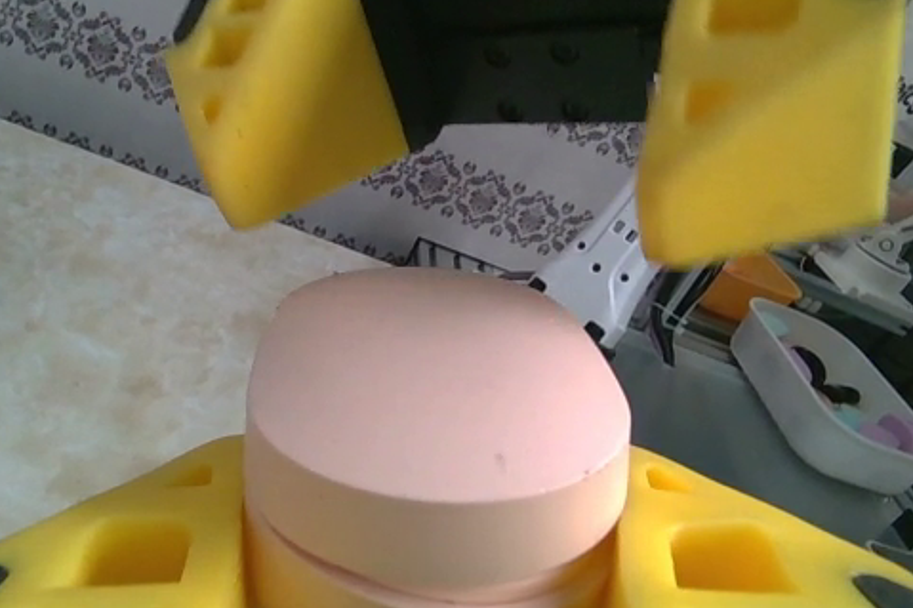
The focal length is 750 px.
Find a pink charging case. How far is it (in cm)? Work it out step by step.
Location: (439, 422)
Edge pixels: (244, 468), (626, 468)
Span in the image = 626 - 244 = 382 px
True span ≈ 3.7 cm
Distance from the camera = focal length · true span / span in the image = 750 · 3.7 / 382 = 7.3 cm
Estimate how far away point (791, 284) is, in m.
1.042
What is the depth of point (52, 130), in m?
0.771
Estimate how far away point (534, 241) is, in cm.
83.9
